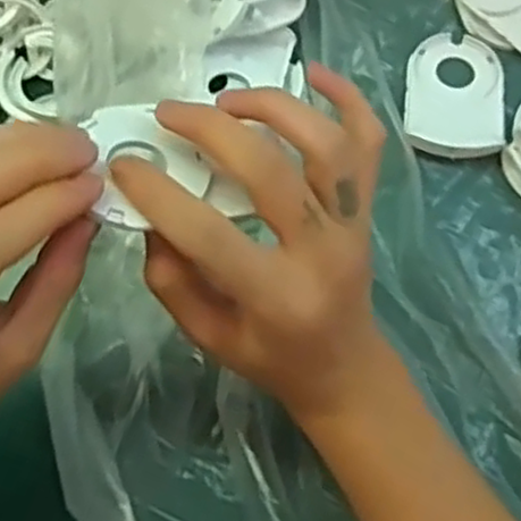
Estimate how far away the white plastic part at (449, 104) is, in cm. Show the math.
Edge pixels: (450, 33), (450, 158)
Actual size ≈ 7.4 cm
Apparent size = 158 − 33 = 125 px
Focal length ≈ 810 px
Distance from the camera = focal length × actual size ÷ apparent size = 810 × 7.4 ÷ 125 = 48.0 cm
